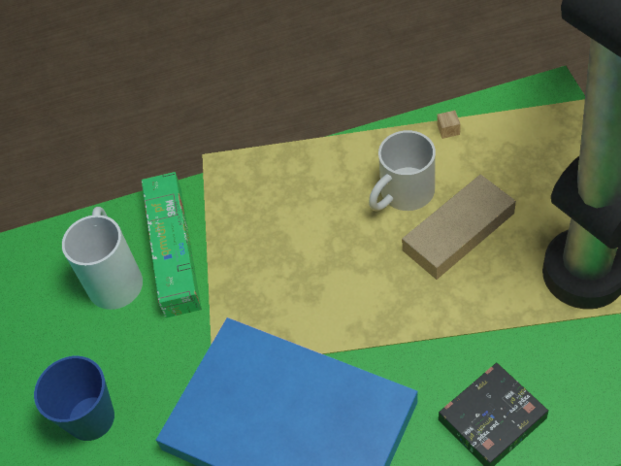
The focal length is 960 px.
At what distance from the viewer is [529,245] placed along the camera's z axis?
1.174 metres

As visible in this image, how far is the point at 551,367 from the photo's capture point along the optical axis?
42.70 inches

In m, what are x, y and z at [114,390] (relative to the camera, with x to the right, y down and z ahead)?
(-0.229, 0.185, 1.124)

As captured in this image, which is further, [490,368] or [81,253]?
[81,253]

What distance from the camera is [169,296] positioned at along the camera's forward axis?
1.143m

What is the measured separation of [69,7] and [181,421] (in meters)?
1.843

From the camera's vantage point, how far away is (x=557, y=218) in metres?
1.191

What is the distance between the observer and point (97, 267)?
1108 mm

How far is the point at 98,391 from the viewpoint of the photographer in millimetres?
1104

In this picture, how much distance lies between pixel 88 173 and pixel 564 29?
4.000ft

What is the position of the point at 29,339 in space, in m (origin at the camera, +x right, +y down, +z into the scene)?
(-0.344, 0.130, 1.175)

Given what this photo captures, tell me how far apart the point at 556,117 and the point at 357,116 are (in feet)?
3.444

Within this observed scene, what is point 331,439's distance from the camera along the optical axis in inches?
40.47

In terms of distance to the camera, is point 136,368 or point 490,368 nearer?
point 490,368

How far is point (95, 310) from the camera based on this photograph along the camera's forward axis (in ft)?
3.900

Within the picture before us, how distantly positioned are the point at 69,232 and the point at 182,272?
142 millimetres

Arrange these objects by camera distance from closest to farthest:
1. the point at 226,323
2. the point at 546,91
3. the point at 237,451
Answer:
the point at 237,451 → the point at 226,323 → the point at 546,91

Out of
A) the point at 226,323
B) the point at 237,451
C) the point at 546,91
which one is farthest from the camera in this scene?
the point at 546,91

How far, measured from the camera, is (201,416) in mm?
1058

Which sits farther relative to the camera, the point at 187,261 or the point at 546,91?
the point at 546,91

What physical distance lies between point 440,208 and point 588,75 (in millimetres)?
369

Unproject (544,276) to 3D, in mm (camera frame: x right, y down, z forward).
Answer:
(276, 51, 1132)

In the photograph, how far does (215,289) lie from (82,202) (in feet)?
3.743
